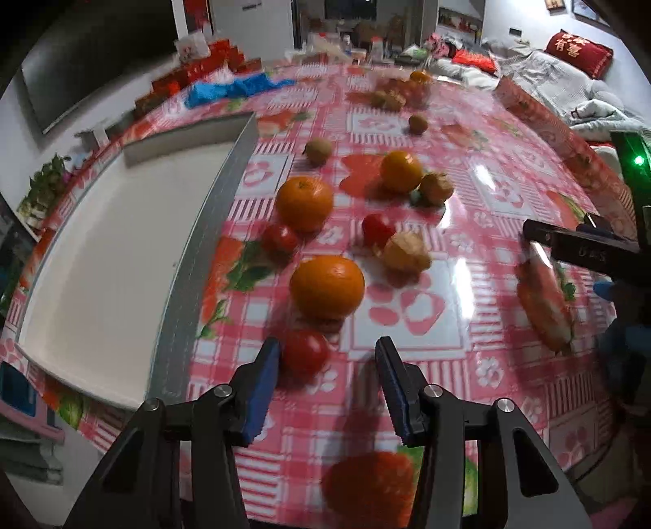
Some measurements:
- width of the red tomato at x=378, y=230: 0.020 metres
